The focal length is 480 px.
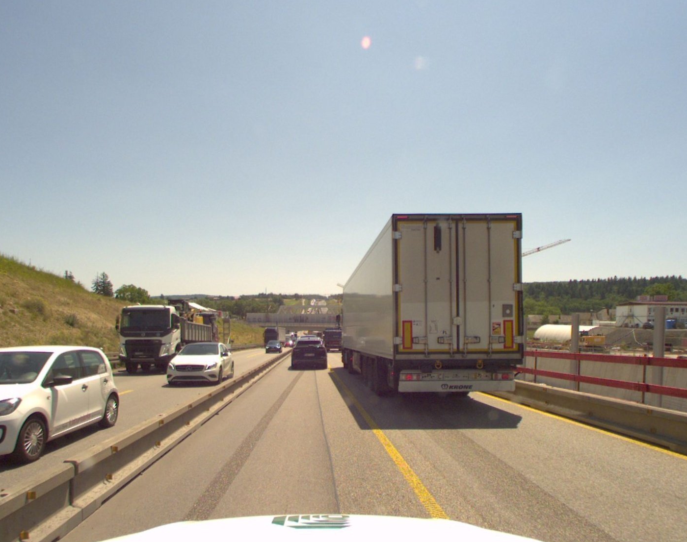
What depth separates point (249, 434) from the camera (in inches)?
285

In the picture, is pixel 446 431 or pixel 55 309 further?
pixel 55 309

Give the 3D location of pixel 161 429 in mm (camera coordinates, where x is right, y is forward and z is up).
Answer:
(-2422, 5951, -2066)

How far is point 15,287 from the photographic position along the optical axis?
31901 mm

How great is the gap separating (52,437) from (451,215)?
7.63 meters

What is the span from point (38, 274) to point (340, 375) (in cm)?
3315

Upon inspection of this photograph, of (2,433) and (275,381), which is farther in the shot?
(275,381)

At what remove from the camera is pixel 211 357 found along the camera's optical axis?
15986 mm

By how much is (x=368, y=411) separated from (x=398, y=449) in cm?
320

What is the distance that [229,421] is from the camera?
8.37 m

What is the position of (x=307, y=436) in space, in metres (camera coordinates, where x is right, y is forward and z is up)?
(-0.56, 7.01, -2.50)

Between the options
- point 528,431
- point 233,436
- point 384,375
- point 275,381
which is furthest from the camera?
point 275,381

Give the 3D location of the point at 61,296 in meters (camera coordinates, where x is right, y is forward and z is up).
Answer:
(-23.44, 37.75, -2.06)

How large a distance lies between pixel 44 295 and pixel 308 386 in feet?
97.0

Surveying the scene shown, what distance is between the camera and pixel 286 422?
829 centimetres

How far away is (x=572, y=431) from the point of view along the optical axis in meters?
7.62

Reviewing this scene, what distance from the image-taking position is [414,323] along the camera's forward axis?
9.18 metres

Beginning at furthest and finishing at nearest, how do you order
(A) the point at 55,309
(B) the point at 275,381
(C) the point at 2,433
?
(A) the point at 55,309 → (B) the point at 275,381 → (C) the point at 2,433

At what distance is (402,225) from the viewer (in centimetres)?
948

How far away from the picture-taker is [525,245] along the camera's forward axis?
31.5 feet

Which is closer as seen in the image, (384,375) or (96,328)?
(384,375)

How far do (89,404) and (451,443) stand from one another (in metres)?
5.54

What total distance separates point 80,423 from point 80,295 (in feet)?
135
